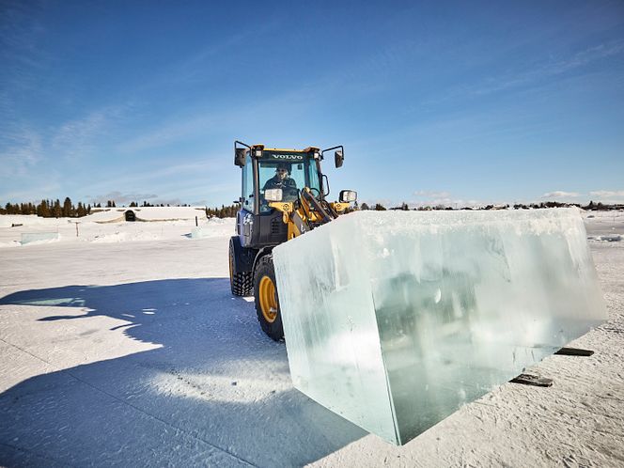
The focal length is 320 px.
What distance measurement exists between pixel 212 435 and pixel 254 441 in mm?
274

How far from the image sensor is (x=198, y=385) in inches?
103

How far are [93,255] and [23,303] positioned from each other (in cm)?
1001

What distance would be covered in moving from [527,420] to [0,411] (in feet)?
11.8

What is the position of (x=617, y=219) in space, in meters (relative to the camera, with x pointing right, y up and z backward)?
(28.28, 1.35, -28.55)

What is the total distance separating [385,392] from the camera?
149 centimetres

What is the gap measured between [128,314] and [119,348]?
1.60 meters

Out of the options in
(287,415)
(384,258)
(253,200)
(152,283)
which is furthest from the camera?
(152,283)

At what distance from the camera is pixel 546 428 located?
1.80 m

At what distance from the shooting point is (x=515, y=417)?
1.91m

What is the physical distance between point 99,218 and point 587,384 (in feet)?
218

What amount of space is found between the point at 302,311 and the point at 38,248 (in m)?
23.1

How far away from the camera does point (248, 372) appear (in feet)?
9.19

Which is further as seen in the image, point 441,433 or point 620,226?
point 620,226

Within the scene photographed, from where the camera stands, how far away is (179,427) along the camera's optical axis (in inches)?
81.3

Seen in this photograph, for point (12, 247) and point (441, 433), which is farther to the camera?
point (12, 247)

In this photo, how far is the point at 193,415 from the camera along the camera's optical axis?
218cm

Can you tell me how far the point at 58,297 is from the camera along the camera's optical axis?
6.46 m

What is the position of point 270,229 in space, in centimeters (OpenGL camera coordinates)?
(-63, 7, -486)

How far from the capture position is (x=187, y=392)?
251cm

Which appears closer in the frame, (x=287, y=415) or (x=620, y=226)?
(x=287, y=415)

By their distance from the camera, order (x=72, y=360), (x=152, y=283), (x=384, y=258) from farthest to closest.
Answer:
(x=152, y=283) > (x=72, y=360) > (x=384, y=258)

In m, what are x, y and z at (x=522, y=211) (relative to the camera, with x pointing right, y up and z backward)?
(1.61, 0.17, -2.38)
